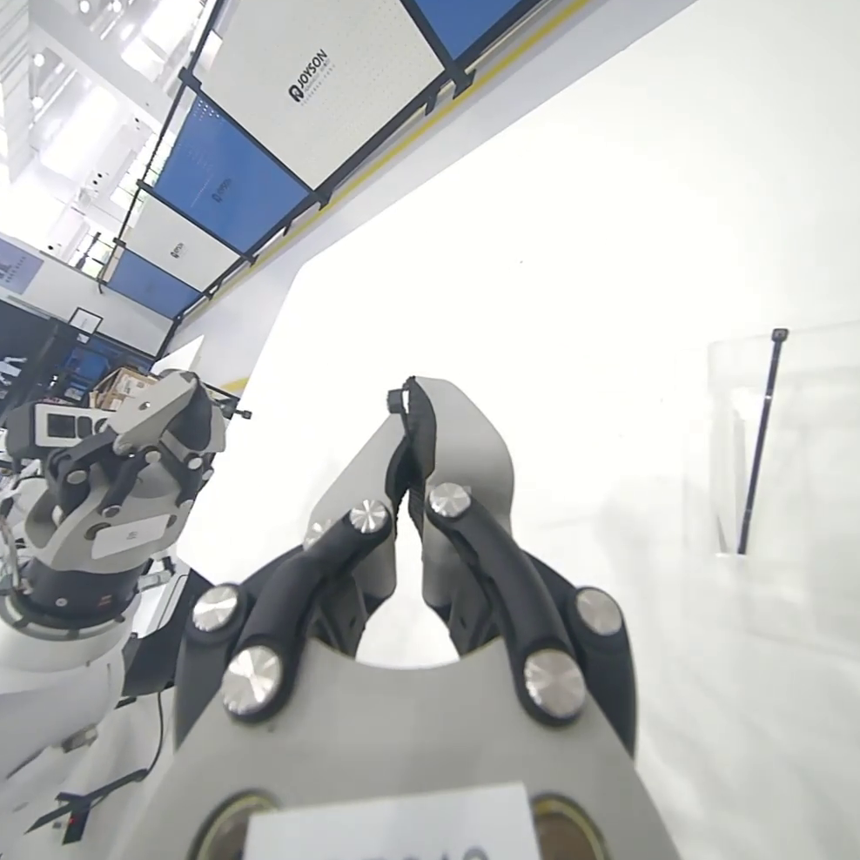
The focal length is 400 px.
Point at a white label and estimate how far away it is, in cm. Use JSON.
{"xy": [451, 840], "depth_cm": 4.5}
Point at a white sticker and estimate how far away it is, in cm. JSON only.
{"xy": [122, 537], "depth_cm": 22.5}
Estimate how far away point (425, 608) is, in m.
0.27
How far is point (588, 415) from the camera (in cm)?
24.7
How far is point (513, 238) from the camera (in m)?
0.36
